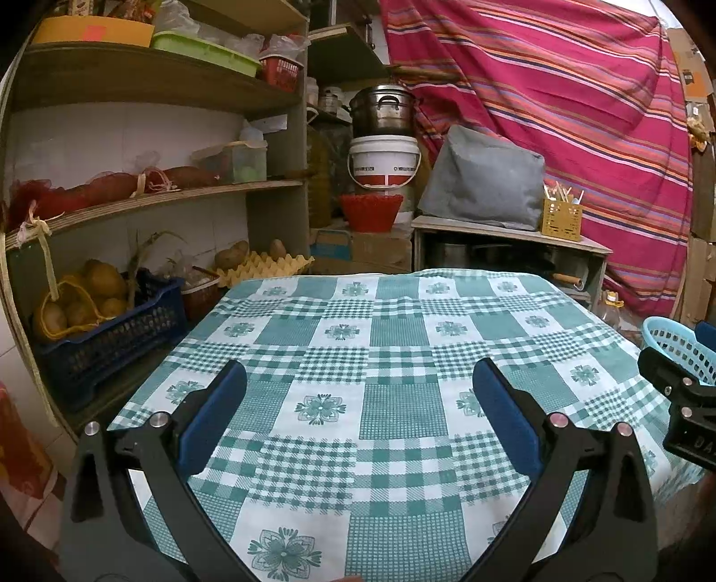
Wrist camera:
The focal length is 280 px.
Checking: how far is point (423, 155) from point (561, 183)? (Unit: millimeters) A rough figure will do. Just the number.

656

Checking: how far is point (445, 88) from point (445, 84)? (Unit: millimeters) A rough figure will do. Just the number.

32

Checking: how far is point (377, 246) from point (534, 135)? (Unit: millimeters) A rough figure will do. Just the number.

898

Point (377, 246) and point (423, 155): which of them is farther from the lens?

point (423, 155)

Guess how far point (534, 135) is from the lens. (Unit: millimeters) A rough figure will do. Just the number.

900

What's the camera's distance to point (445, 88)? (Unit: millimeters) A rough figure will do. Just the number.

996

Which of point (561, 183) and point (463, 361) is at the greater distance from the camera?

point (561, 183)

